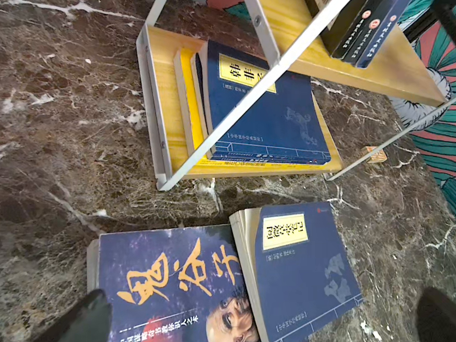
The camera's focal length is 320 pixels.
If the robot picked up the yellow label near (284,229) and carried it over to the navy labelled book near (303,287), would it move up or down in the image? down
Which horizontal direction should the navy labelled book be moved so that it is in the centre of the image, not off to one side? left
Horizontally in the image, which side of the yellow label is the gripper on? left
